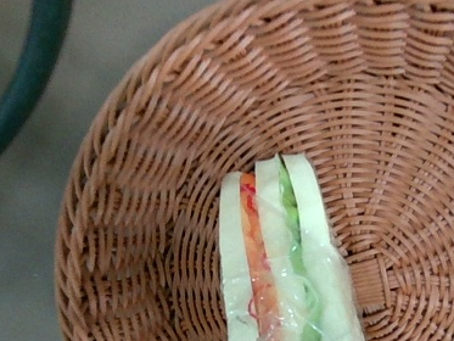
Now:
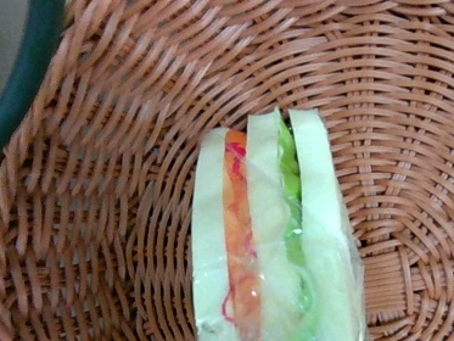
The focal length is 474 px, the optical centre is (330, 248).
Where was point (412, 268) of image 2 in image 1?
[388, 271]
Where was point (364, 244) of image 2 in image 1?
[350, 253]
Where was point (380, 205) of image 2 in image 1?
[361, 222]
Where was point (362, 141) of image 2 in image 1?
[344, 174]
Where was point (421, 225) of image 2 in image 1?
[394, 237]
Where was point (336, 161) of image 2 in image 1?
[324, 190]
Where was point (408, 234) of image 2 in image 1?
[384, 244]
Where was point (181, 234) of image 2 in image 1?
[208, 250]
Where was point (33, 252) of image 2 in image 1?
[99, 270]
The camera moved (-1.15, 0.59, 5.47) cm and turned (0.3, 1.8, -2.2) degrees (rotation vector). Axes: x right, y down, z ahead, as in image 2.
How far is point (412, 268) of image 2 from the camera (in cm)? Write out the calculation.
Match in image 1: (388, 271)
Lens distortion: small
Without the rotation = (388, 271) rotated by (-0.3, -1.8, 2.2) degrees = (372, 275)
Parallax in x = 372 - 412 = -40 px
Pixels from centre = 372 - 330 = 42 px
Depth = (focal length * move right - pixels from centre * move ahead) / parallax = (474 * (-1.15) - 42 * 5.47) / (-40) = (-545.1 - 229.74) / (-40) = -774.84 / (-40) = 19.4 cm
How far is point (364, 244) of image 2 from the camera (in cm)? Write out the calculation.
Match in image 1: (350, 253)
Lens distortion: small
Without the rotation = (350, 253) rotated by (-0.3, -1.8, 2.2) degrees = (335, 256)
Parallax in x = 335 - 364 = -29 px
Pixels from centre = 335 - 330 = 5 px
Depth = (focal length * move right - pixels from centre * move ahead) / parallax = (474 * (-1.15) - 5 * 5.47) / (-29) = (-545.1 - 27.35) / (-29) = -572.45 / (-29) = 19.7 cm
